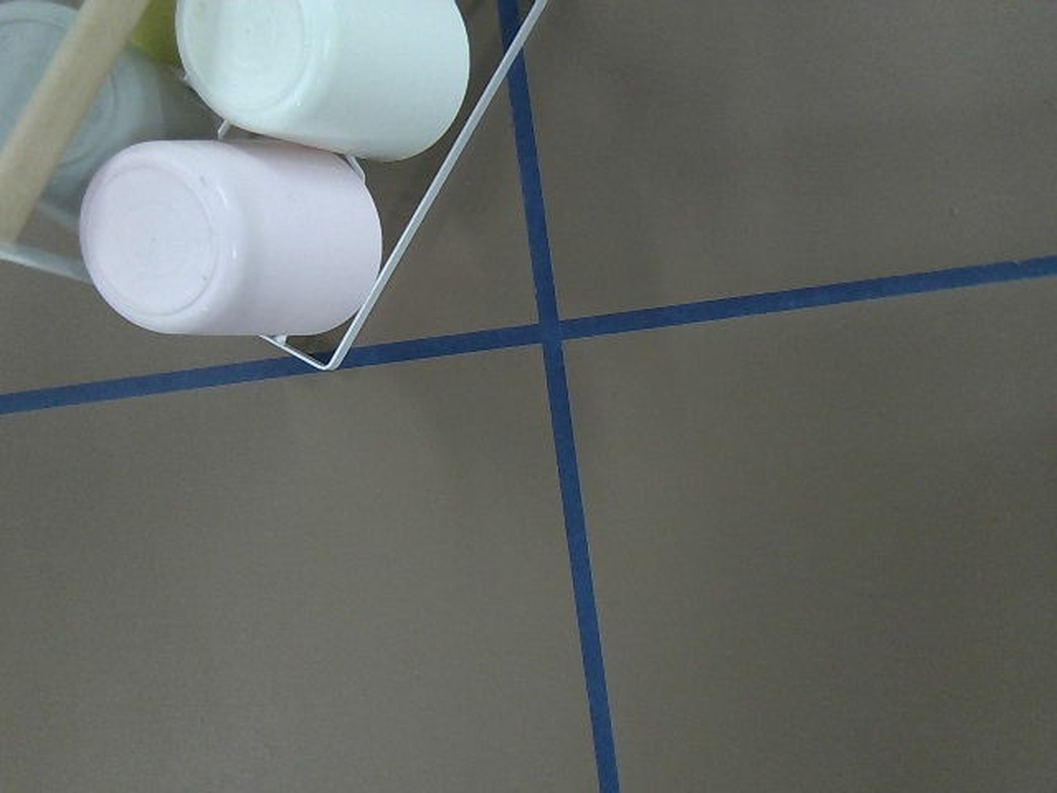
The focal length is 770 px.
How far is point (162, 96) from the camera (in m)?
0.250
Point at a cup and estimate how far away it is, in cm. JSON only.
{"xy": [248, 238], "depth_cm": 23.1}
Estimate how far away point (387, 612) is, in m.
0.393
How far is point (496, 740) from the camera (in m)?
0.393
